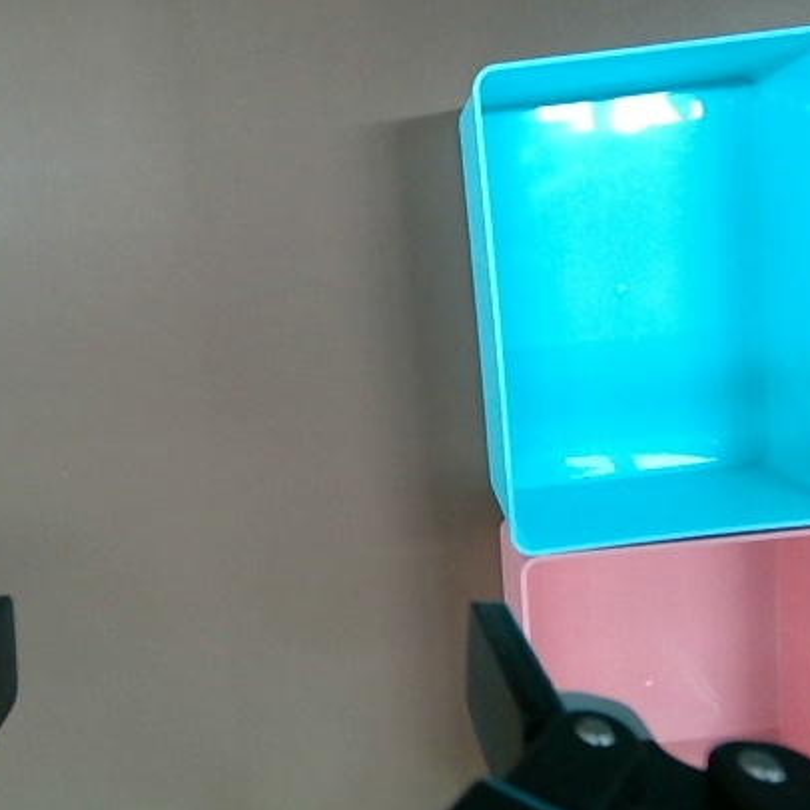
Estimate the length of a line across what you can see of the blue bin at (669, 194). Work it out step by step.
Real size ≈ 31.2 cm
Edge pixels: (657, 46), (700, 535)
Size in pixels = √((700 - 657)² + (535 - 46)²) = 491 px
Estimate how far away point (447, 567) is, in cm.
60.9
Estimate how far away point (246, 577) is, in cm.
61.3
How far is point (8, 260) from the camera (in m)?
0.583
